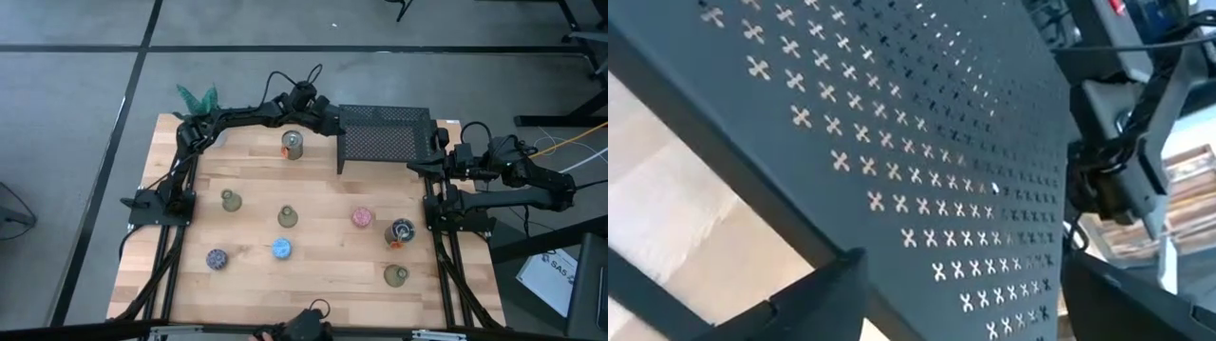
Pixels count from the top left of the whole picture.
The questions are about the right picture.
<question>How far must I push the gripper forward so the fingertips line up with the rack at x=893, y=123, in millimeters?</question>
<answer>~46 mm.</answer>
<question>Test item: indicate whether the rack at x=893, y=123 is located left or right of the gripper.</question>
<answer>Left.</answer>
